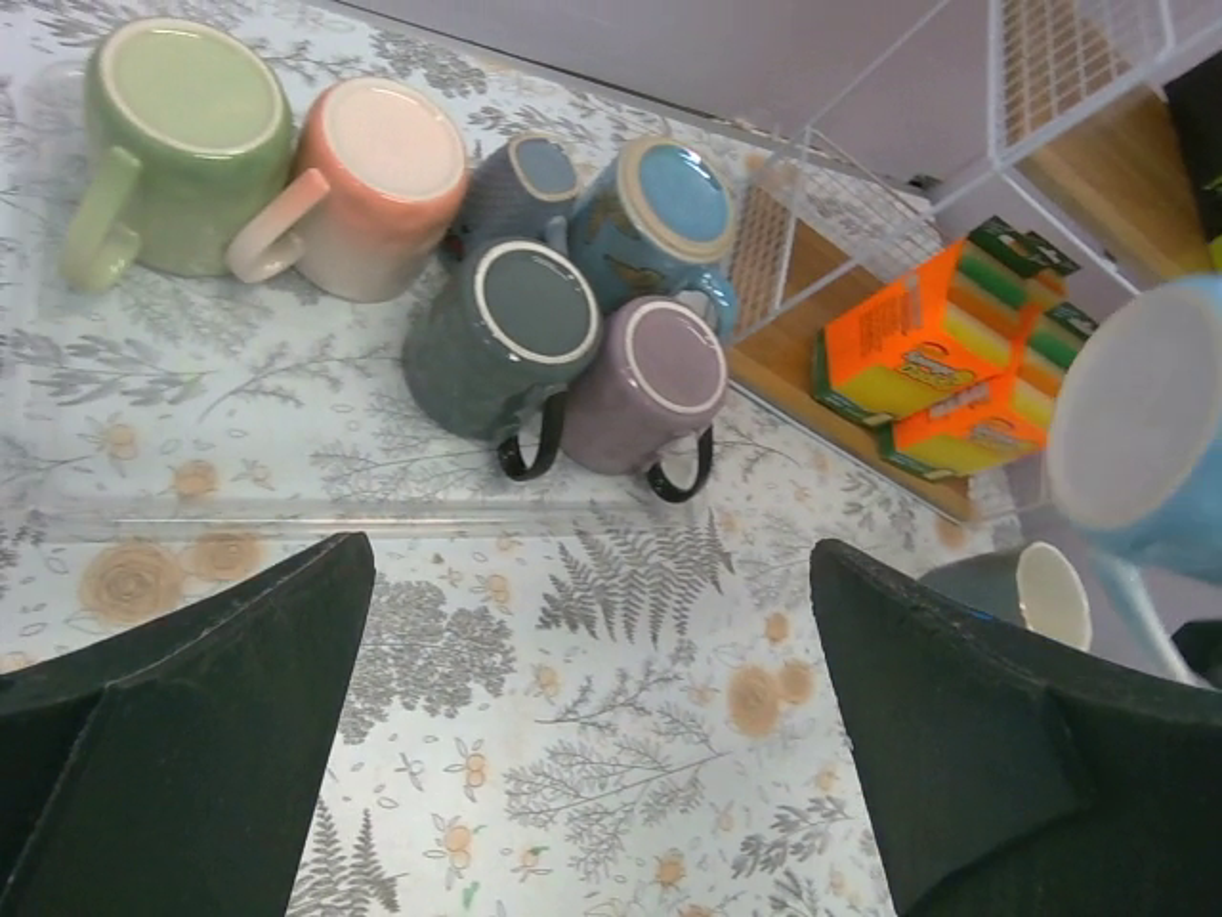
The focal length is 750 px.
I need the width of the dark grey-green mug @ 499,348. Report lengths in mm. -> 81 mm
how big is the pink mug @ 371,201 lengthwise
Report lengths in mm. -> 115 mm
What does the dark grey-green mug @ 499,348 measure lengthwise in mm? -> 114 mm
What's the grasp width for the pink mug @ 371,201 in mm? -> 77 mm
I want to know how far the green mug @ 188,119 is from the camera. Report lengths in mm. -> 318 mm
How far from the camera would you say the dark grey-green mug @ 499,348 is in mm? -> 368 mm
